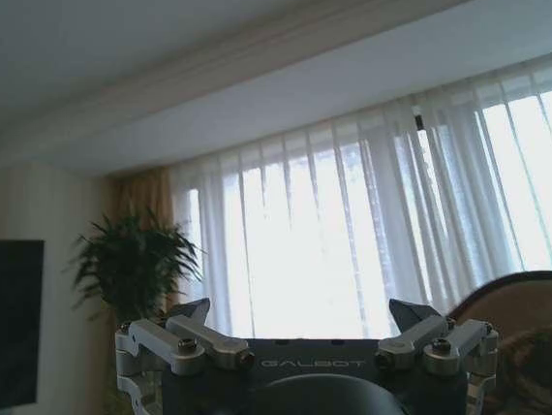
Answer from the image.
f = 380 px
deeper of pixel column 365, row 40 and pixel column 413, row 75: pixel column 413, row 75
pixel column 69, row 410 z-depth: 8.1 feet
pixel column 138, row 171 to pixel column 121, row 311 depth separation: 3.0 feet
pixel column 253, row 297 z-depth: 8.6 feet
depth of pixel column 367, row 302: 7.6 feet
